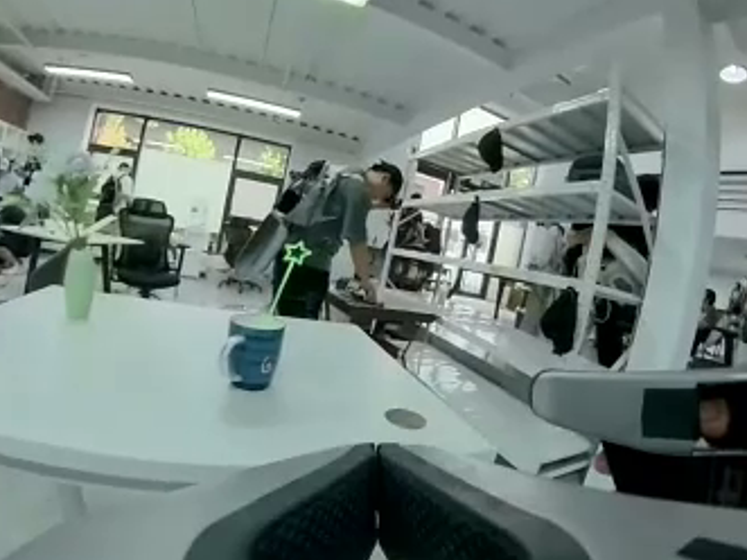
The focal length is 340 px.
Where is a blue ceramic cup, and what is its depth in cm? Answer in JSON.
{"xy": [253, 335], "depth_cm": 46.7}
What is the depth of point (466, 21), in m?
2.62
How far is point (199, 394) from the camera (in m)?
0.46
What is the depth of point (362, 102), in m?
4.78
